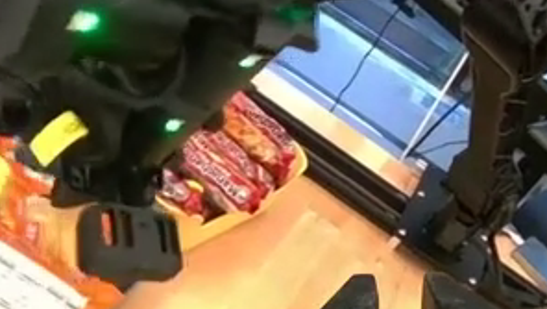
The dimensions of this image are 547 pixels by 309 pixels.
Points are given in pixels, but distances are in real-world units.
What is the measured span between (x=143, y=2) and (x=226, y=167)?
319mm

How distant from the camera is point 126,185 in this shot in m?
0.35

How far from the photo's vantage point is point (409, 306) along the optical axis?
2.202ft

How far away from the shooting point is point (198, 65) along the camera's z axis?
0.972 ft

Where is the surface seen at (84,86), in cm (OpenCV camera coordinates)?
(-8.4, -3.0, 28.4)

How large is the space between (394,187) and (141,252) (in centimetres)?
53.6

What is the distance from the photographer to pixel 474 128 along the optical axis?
590 mm

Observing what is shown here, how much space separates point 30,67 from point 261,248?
410 mm

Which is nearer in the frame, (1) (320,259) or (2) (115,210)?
(2) (115,210)

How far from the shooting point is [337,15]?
355.8 centimetres

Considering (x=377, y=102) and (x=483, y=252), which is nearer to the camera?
(x=483, y=252)

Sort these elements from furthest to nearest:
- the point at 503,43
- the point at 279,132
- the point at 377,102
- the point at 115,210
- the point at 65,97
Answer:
the point at 377,102
the point at 279,132
the point at 503,43
the point at 115,210
the point at 65,97

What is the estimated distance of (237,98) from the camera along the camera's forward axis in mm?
610

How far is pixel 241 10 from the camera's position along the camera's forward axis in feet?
0.89

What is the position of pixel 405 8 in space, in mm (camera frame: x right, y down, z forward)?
(304, -332, 1359)

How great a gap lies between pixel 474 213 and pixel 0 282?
525 mm

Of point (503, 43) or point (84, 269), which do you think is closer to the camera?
point (84, 269)

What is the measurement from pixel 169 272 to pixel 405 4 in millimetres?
1152

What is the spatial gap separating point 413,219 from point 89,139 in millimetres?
530

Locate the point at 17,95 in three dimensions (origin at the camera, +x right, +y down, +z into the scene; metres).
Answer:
(-0.115, -0.026, 0.287)

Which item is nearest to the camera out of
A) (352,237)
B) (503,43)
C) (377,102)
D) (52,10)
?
(52,10)

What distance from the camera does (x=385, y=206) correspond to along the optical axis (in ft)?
2.54

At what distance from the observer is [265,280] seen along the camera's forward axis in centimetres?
60.9
